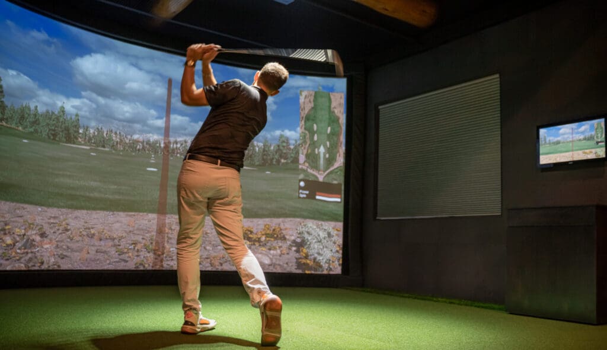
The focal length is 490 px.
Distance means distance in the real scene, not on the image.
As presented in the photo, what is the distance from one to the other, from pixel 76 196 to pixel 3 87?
4.34ft

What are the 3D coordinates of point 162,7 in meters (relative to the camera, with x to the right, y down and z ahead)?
(-1.51, -1.79, 5.27)

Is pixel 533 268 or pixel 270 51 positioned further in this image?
pixel 533 268

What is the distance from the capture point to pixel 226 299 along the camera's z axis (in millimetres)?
4562

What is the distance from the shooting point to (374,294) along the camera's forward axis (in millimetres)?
5543

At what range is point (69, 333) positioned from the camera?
2623 mm

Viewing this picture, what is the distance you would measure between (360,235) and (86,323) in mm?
3987

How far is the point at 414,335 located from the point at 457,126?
3.10 metres

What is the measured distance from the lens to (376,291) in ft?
18.8

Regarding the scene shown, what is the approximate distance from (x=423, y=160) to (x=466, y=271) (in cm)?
138

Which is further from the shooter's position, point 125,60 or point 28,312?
point 125,60

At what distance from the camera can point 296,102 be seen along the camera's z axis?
674 centimetres

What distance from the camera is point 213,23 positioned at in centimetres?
570

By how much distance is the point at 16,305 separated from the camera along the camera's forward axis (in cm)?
356

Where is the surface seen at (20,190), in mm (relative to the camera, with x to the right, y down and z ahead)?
(-2875, 163, 5008)

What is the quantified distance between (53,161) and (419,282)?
4241mm

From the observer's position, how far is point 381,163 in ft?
20.8

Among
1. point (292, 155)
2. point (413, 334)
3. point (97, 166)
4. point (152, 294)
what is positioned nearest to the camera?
point (413, 334)

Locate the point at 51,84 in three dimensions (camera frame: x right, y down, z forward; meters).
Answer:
(-2.77, -0.99, 5.42)

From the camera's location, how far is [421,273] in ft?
18.3

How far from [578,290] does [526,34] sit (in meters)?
2.58

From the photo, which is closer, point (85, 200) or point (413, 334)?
point (413, 334)

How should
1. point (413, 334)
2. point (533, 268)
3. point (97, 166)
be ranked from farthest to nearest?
point (97, 166) → point (533, 268) → point (413, 334)
